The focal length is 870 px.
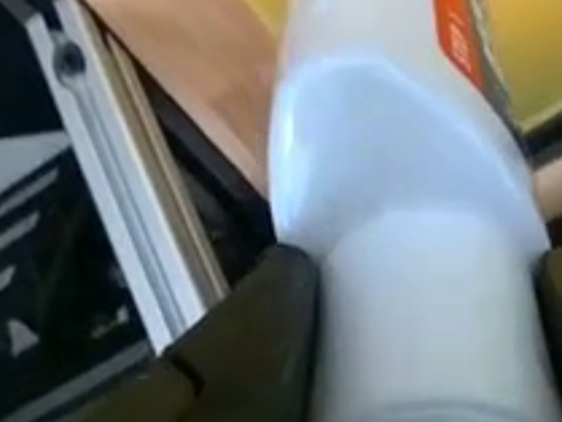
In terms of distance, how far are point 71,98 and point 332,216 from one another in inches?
7.18

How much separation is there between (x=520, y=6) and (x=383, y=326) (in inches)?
8.03

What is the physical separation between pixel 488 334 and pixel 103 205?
0.612 feet

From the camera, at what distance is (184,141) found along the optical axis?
29.9 centimetres

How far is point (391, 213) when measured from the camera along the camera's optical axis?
100 millimetres

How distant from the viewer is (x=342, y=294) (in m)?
0.094

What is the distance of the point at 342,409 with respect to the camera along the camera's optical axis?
0.272 feet

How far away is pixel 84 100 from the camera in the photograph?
27.1cm

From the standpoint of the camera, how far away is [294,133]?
10.9 centimetres

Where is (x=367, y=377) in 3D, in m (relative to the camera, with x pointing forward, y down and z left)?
(0.084, 0.015, -0.008)

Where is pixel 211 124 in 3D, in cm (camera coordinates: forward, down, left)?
(29.5, -2.9, 2.3)

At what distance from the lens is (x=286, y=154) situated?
10.9 cm

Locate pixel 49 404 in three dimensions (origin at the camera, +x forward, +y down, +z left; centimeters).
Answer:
(34.6, 7.2, 8.7)

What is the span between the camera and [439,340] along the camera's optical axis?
84 millimetres

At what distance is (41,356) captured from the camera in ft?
1.177
